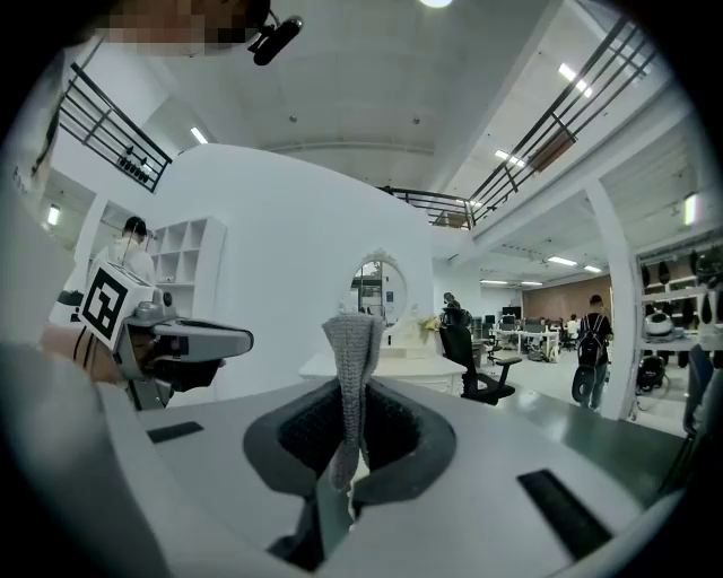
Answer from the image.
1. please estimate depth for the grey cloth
0.10 m.
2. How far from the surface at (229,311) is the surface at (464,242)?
4.04 m.
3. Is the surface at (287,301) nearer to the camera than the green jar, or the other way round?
Green jar not visible.
